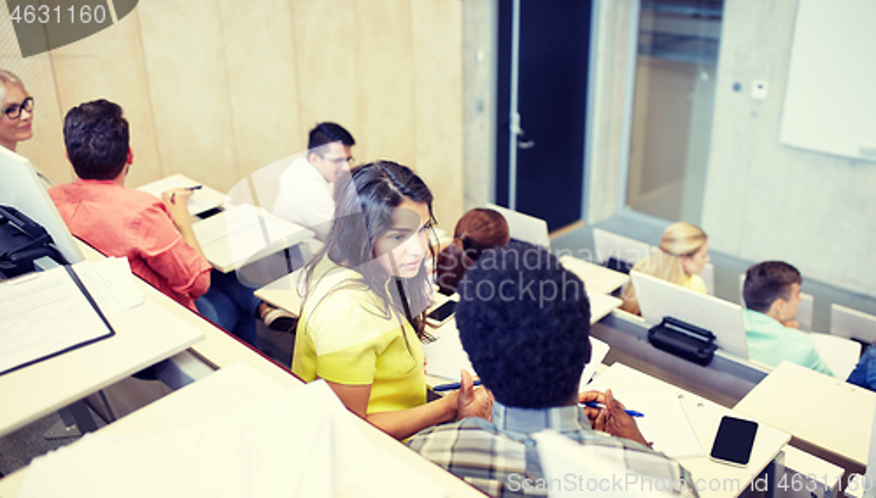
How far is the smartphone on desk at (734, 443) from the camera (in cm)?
160.4
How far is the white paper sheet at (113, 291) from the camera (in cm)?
115.1
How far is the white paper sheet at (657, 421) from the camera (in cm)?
169.0
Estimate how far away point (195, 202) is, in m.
2.98
